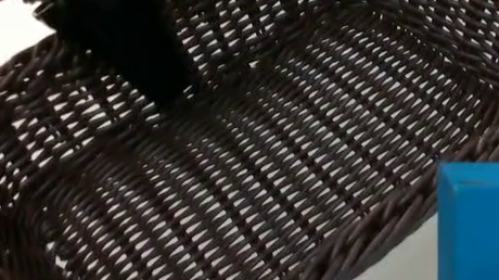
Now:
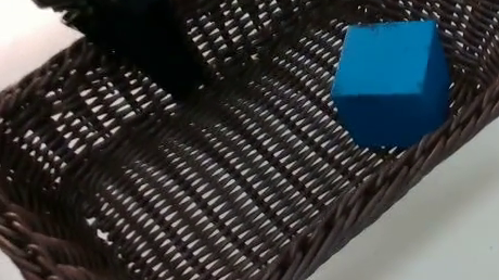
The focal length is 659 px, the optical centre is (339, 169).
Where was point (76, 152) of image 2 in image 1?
[40, 165]
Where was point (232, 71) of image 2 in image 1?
[227, 79]
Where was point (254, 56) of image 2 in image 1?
[252, 64]
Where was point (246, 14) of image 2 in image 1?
[245, 16]
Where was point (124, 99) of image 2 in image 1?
[99, 106]
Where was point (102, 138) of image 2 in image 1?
[71, 150]
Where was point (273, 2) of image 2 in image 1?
[277, 4]
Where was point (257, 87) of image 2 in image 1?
[254, 98]
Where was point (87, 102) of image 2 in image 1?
[55, 108]
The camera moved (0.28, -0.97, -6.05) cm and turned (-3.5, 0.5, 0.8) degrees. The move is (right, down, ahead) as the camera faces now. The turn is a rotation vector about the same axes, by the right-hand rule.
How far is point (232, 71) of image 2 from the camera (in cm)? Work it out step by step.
In image 1: (227, 79)
Lens distortion: small
With the camera's turn undone = (227, 79) rotated by (3.5, -0.5, -0.8) degrees = (218, 39)
Disparity in y = 39 - 71 = -32 px
Pixels from centre = 39 - 169 = -130 px
Depth = (focal length * move down - pixels from centre * move ahead) / disparity = (659 * (-0.97) - (-130) * (-6.05)) / (-32) = (-639.23 - 786.5) / (-32) = -1425.73 / (-32) = 44.6 cm
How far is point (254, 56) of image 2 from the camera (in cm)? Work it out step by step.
In image 1: (252, 64)
Lens distortion: small
With the camera's turn undone = (252, 64) rotated by (3.5, -0.5, -0.8) degrees = (243, 23)
Disparity in y = 23 - 56 = -33 px
Pixels from centre = 23 - 169 = -146 px
Depth = (focal length * move down - pixels from centre * move ahead) / disparity = (659 * (-0.97) - (-146) * (-6.05)) / (-33) = (-639.23 - 883.3) / (-33) = -1522.53 / (-33) = 46.1 cm
